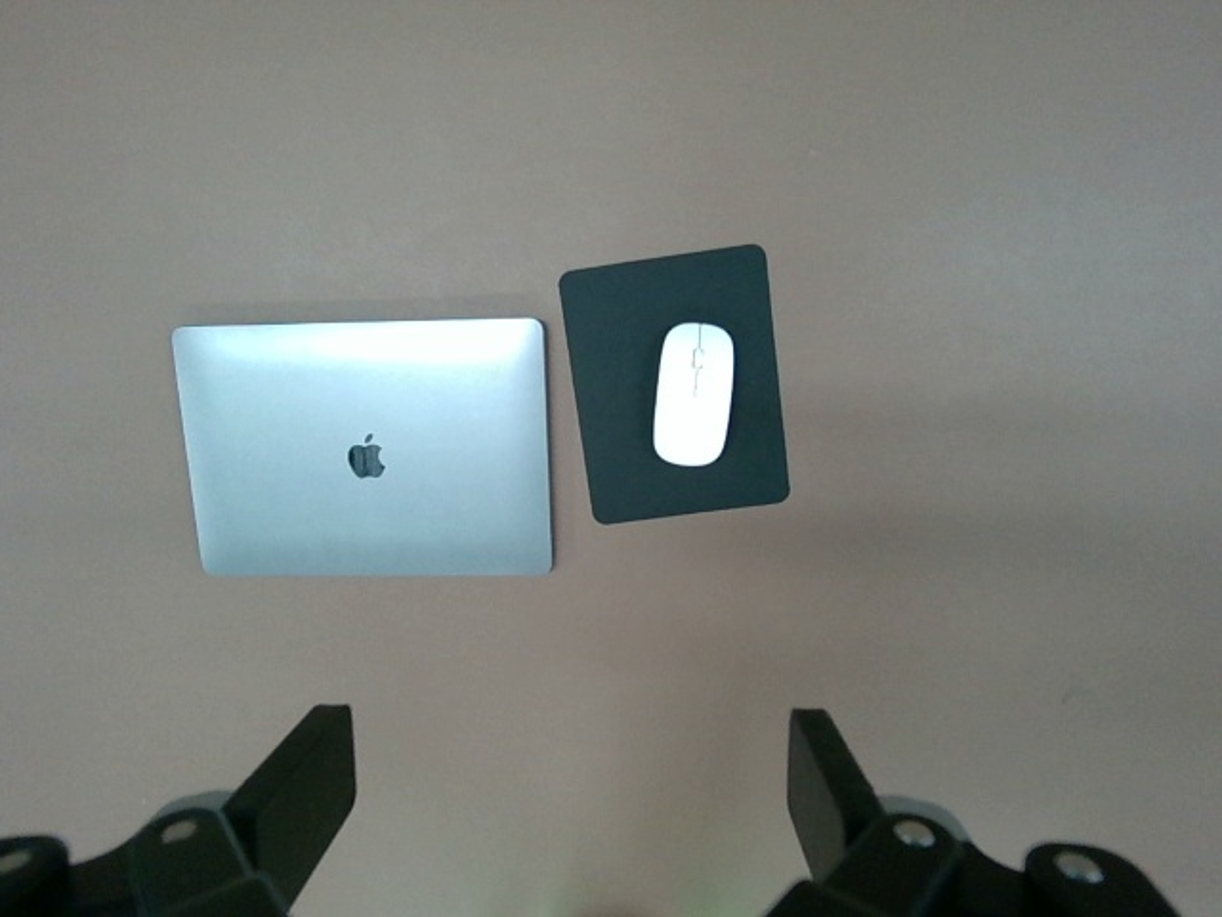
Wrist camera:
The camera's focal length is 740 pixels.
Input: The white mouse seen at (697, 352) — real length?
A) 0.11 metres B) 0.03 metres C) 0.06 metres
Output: A)
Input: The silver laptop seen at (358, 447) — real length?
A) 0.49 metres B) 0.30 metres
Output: B)
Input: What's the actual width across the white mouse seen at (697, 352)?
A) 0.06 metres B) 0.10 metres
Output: A)
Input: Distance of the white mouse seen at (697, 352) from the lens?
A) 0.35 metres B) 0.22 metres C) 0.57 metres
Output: C)
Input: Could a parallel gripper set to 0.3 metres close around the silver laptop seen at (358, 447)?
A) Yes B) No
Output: A)
